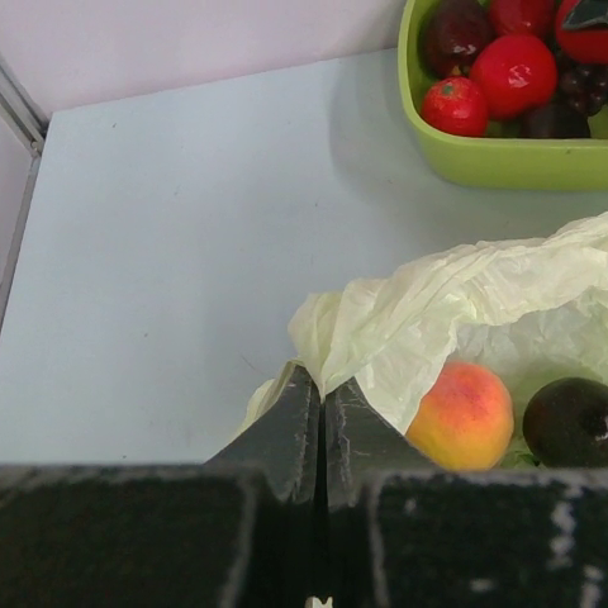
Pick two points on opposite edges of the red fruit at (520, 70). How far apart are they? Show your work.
Real size ≈ 7.0 cm
Edges: (481, 90), (552, 55)
Apparent size = sqrt((552 - 481)^2 + (90 - 55)^2) = 79 px
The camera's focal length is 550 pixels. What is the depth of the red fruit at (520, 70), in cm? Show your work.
Depth = focal length * real size / apparent size = 550 * 7.0 / 79 = 48.7 cm
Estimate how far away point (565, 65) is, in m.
0.530
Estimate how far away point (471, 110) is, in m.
0.495
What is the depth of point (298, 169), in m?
0.560
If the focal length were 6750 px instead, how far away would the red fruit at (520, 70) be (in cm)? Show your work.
Depth = focal length * real size / apparent size = 6750 * 7.0 / 79 = 598.1 cm
